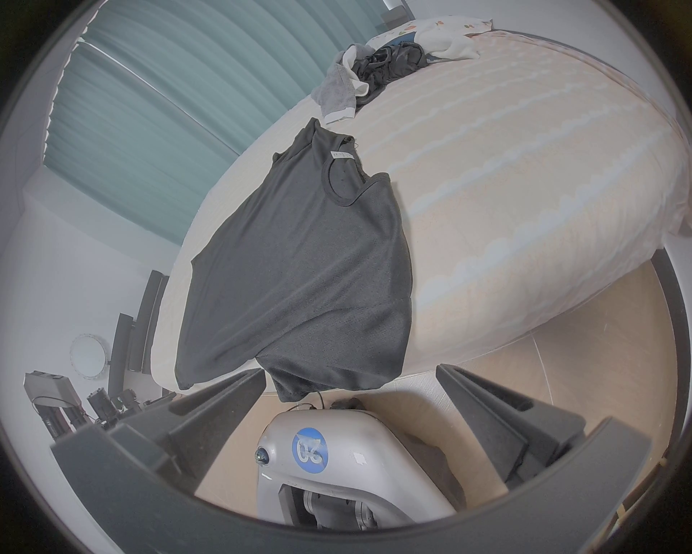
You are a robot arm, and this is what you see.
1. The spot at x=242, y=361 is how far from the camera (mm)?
218 mm
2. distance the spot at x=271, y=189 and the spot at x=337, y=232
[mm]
258 mm
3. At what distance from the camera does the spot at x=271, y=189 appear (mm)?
366 mm
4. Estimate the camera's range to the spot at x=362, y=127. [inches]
11.5 in
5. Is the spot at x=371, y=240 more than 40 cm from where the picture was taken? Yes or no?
No
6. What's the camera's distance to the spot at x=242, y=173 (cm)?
70.4 cm
